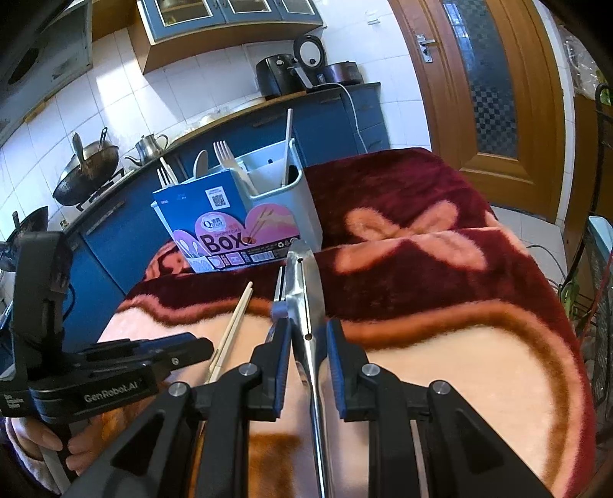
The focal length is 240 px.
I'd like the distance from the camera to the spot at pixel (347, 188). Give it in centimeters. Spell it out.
Thirty-five centimetres.
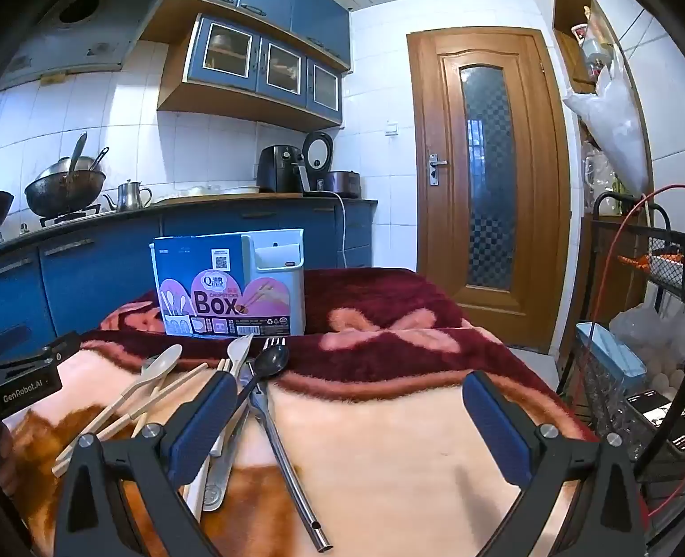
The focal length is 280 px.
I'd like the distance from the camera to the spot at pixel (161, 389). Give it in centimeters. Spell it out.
Eighteen centimetres.
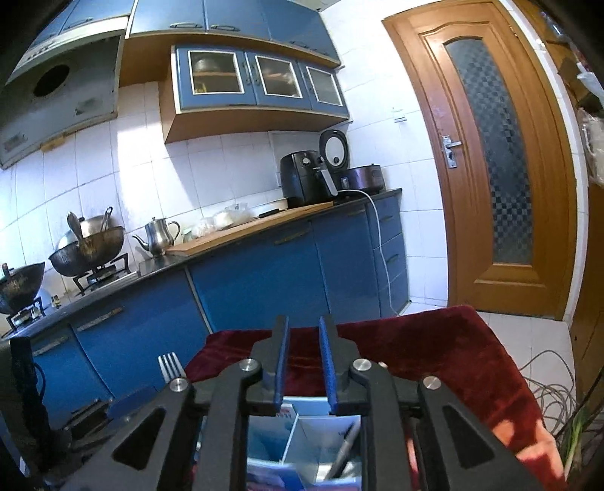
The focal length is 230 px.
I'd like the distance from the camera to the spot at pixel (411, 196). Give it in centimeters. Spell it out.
One hundred twenty-five centimetres.
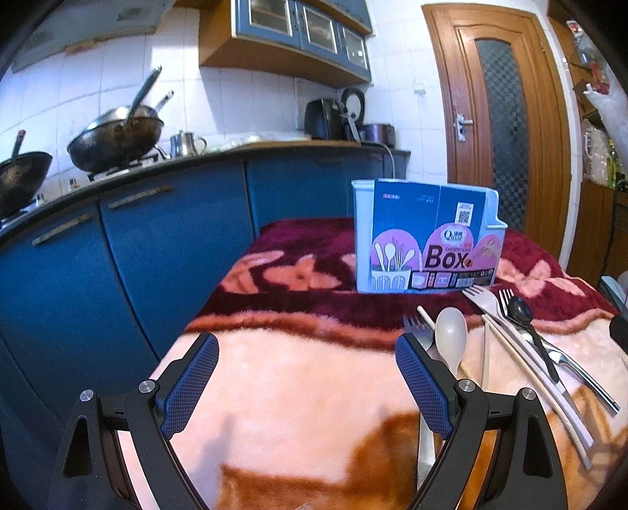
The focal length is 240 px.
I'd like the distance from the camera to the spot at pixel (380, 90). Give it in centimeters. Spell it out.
One hundred twenty-eight centimetres.
